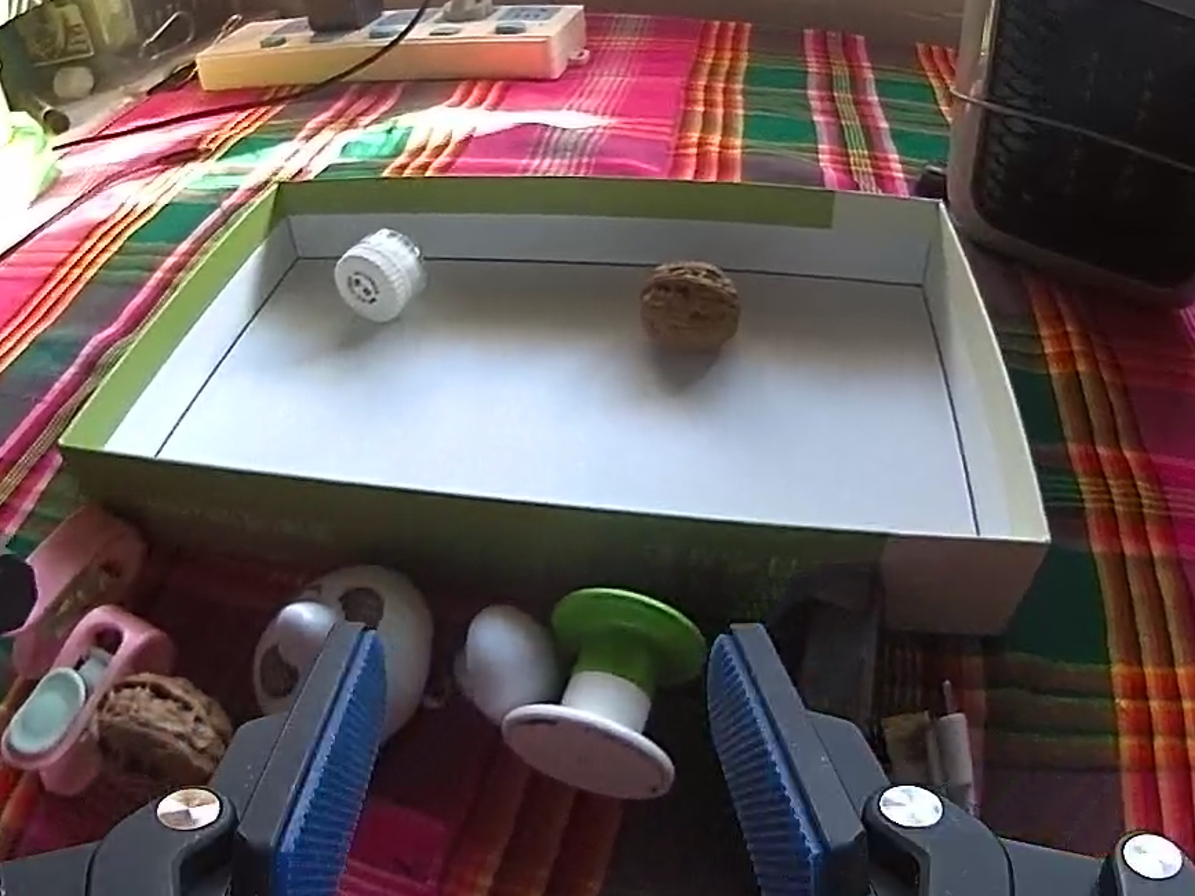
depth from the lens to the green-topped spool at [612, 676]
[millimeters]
156
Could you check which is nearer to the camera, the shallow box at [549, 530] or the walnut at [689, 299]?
shallow box
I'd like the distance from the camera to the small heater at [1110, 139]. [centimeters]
22.4
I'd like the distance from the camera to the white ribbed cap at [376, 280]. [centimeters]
26.9
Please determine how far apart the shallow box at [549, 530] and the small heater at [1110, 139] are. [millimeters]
227
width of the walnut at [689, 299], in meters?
0.030
